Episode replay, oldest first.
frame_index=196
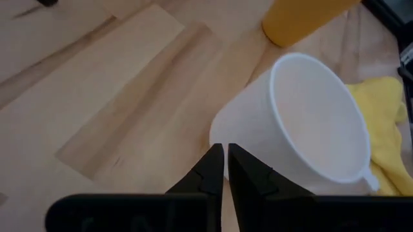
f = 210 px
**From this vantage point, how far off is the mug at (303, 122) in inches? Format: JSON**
{"answer_in": 6.4}

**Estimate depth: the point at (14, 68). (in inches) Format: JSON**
{"answer_in": 5.6}

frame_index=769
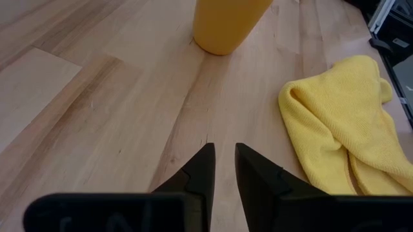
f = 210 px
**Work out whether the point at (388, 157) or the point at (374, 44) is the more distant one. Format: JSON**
{"answer": "point at (374, 44)"}

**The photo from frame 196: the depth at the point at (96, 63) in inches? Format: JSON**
{"answer_in": 6.7}

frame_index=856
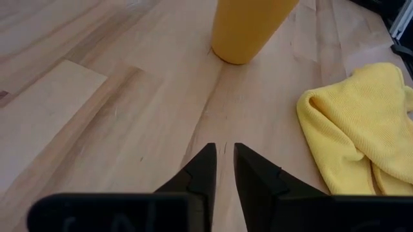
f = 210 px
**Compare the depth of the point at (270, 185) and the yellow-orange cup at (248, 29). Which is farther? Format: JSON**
{"answer": "yellow-orange cup at (248, 29)"}

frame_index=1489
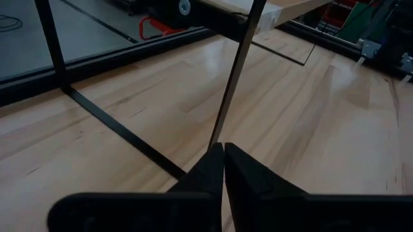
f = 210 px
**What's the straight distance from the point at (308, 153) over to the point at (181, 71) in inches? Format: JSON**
{"answer_in": 8.7}

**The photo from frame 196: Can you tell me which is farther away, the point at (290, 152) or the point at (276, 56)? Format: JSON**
{"answer": "point at (276, 56)"}

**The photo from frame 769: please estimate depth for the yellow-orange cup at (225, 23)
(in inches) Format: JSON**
{"answer_in": 8.4}

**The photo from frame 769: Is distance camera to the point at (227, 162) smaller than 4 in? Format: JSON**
{"answer": false}

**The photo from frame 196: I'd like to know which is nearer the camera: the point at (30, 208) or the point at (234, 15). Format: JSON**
{"answer": "point at (30, 208)"}

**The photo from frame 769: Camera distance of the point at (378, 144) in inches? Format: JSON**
{"answer_in": 8.9}

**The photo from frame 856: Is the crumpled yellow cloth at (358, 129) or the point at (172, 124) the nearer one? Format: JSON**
{"answer": "point at (172, 124)"}

